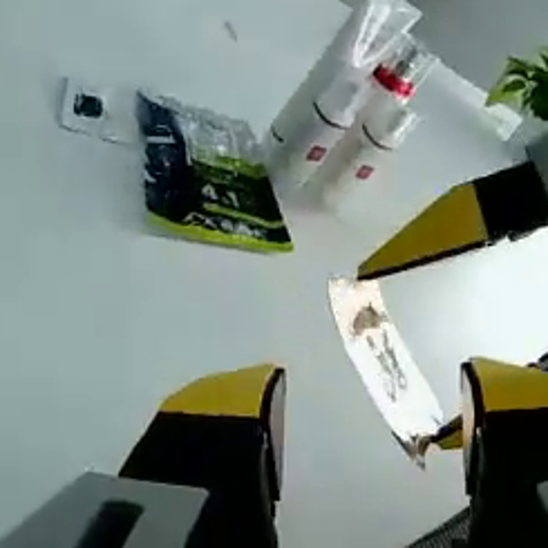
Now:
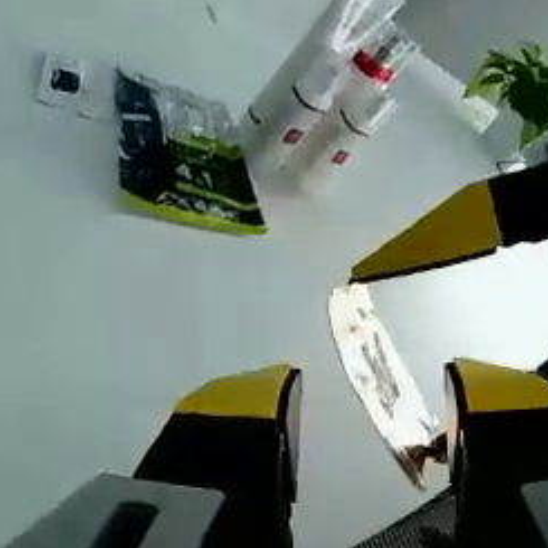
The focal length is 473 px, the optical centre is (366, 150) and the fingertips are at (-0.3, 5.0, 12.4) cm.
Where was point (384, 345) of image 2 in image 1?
[394, 343]
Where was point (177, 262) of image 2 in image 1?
[203, 282]
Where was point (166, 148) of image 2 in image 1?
[191, 169]
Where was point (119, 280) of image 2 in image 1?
[147, 301]
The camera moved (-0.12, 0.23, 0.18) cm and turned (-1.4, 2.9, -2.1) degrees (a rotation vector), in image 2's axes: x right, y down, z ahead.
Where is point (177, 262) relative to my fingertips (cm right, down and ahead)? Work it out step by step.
In image 1: (203, 282)
Lens distortion: too large to triangulate
Depth ~ 26.4 cm
Right of the camera ~ -11.4 cm
Down from the camera ~ 6.8 cm
Offset = (right, down, depth) - fingertips = (-11.4, 6.8, 26.4) - (-0.3, 5.0, 12.4) = (-11.1, 1.8, 14.0) cm
Between the fingers? no
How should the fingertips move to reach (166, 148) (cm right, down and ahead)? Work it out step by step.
In image 1: (191, 169)
Lens distortion: too large to triangulate
Depth ~ 32.7 cm
Right of the camera ~ -14.7 cm
Down from the camera ~ -0.1 cm
Offset = (right, down, depth) - fingertips = (-14.7, -0.1, 32.7) - (-0.3, 5.0, 12.4) = (-14.4, -5.1, 20.3) cm
Between the fingers? no
